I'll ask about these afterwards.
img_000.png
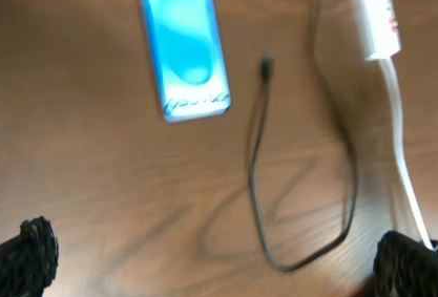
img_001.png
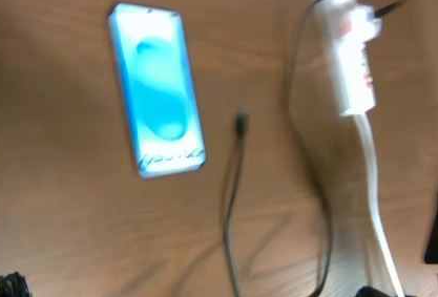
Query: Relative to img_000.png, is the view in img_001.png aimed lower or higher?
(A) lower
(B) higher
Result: B
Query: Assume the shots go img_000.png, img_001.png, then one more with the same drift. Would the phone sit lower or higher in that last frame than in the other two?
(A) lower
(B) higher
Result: A
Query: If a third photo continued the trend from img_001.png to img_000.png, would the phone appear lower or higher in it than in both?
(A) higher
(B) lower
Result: A
